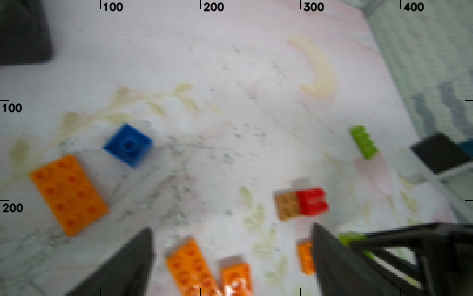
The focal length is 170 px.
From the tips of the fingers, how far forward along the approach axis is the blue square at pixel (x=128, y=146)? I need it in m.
0.095
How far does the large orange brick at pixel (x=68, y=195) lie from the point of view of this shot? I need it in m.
0.148
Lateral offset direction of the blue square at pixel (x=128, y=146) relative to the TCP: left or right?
left
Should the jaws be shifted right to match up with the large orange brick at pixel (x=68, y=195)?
no
